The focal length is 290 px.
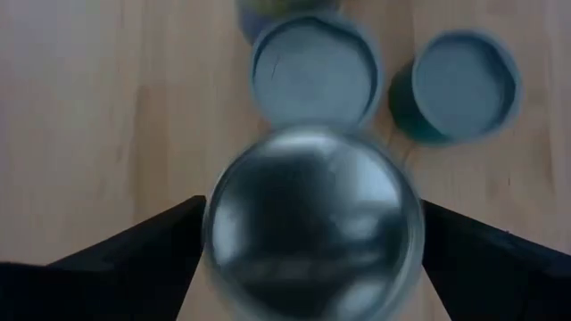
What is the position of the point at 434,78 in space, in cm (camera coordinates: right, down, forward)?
(8.6, -4.9, 16.7)

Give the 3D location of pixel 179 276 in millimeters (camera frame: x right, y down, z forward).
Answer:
(-31, 33, 84)

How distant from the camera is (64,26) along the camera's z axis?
0.190 metres

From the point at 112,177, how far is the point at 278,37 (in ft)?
0.445

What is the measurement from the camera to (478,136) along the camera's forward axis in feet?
0.541

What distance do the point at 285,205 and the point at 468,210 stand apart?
0.536 feet

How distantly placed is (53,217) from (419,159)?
0.239 metres

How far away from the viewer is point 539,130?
200 mm

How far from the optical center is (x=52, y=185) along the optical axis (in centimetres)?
18.1

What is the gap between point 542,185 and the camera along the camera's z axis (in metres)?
0.196

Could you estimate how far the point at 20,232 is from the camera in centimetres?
17.8

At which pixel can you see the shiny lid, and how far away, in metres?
[312,218], 0.085 metres

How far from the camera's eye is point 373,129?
0.635ft

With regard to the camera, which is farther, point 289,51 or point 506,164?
point 506,164

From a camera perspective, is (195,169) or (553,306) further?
(195,169)

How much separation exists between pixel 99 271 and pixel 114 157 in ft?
0.499

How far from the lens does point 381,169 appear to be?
0.088 metres

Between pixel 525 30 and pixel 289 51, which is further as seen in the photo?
pixel 525 30
